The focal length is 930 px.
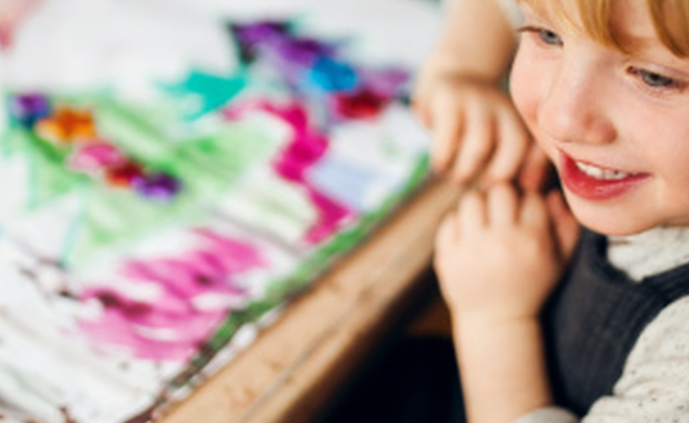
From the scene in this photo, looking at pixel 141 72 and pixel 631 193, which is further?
pixel 141 72

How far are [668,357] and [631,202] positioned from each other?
3.6 inches

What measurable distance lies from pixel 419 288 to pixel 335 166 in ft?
0.41

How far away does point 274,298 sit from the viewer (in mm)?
640

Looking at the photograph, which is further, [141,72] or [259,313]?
[141,72]

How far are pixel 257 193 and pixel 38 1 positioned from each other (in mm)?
325

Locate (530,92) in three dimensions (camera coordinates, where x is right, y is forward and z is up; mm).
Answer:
(114, 562, 73)

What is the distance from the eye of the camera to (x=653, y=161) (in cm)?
51

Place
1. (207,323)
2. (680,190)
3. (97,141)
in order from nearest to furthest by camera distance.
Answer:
(680,190), (207,323), (97,141)

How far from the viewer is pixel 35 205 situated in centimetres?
70

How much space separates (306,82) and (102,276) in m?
0.25

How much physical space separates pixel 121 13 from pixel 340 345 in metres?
0.42

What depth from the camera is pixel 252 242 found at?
0.68 metres

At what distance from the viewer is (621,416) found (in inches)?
20.9

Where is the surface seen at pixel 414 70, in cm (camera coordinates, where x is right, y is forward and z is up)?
(6, 82, 13)

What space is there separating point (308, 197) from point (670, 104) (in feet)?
0.98

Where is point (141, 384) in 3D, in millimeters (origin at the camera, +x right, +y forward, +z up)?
(-127, 591, -108)

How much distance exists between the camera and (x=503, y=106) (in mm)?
723

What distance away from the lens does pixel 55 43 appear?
83 centimetres

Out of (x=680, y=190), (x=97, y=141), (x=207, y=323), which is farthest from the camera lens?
(x=97, y=141)

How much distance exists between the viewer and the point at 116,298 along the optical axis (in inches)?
25.3

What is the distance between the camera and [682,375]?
1.67 feet

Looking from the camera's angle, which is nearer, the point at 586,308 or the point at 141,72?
the point at 586,308
